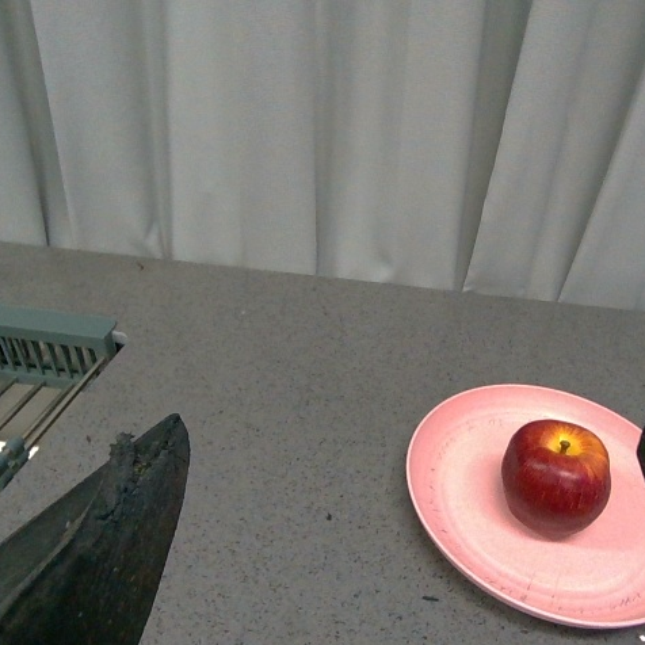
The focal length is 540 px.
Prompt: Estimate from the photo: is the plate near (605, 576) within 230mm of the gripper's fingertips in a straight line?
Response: No.

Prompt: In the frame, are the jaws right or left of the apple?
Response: Left.

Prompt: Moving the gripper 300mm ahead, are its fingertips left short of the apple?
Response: No.

